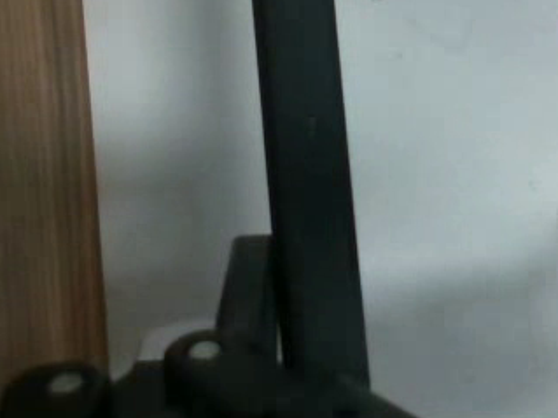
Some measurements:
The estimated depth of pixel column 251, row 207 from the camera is 0.252 metres.
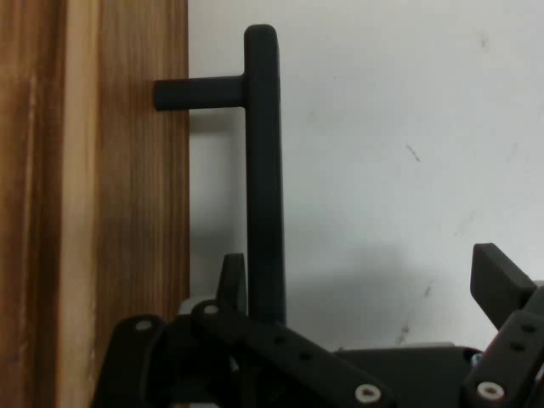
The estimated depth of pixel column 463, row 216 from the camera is 0.261 metres.
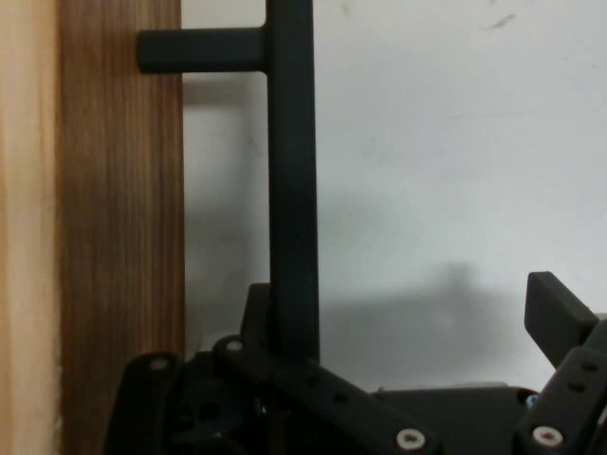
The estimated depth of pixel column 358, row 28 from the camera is 0.241 metres.
